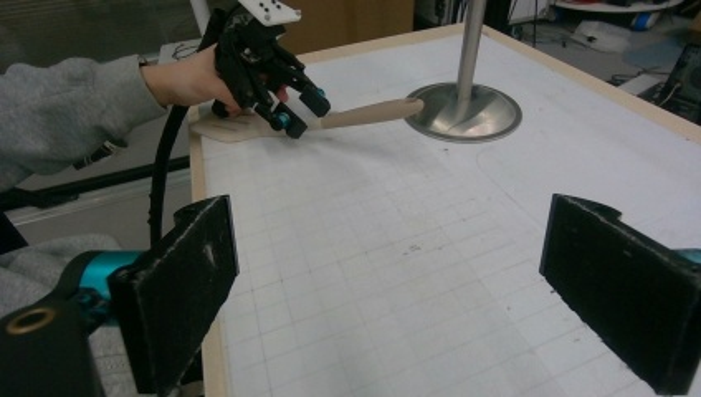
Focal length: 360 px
The range from the camera to the spot at pixel column 306, row 43 is 2.0 m.
The distance between the lens and the spot at pixel column 308, row 280 is 0.3 m.
The depth of the spot at pixel column 596, row 38 is 2.3 m.
The distance from the spot at pixel column 306, row 43 to the spot at pixel column 596, row 38 is 1.9 m.
Relative to the camera, the spot at pixel column 124, row 40 sits at a depth of 2.4 m.
